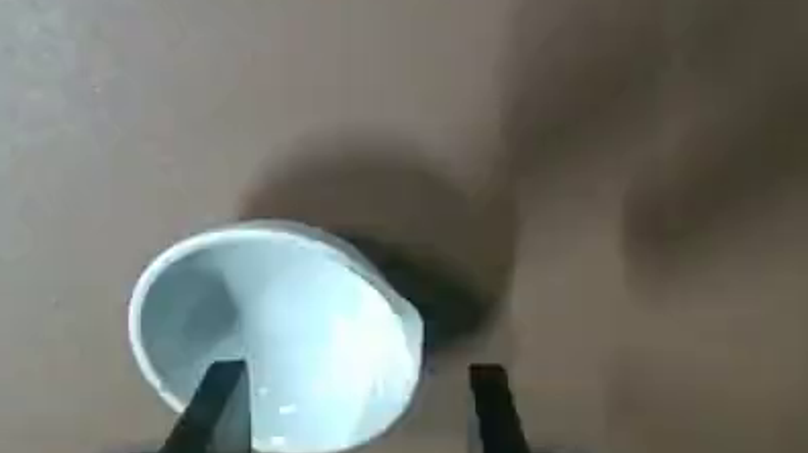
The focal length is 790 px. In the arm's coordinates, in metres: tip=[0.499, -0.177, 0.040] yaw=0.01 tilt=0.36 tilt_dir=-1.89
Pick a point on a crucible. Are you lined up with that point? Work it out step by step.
Crucible: pixel (329, 343)
Going straight down, the gripper lands at: (375, 335)
Gap right in the picture ≈ -0.012 m
Gap up in the picture ≈ -0.010 m
Picture right, in the arm's axes = (cos(yaw), sin(yaw)) = (cos(0.01), sin(0.01)) = (1.000, 0.010)
Picture up, in the arm's axes = (-sin(yaw), cos(yaw)) = (-0.010, 1.000)
Move = gap right × picture right + gap up × picture up = -0.012 × (1.000, 0.010) + (-0.010) × (-0.010, 1.000) = (-0.012, -0.010) m
Goal = tip + move = (0.499, -0.177) + (-0.012, -0.010) = (0.487, -0.187) m
Distance to move = √((-0.012)² + (-0.010)²) = 0.016 m
Lined up (within 0.02 m)? 0.016 < 0.02, so yes
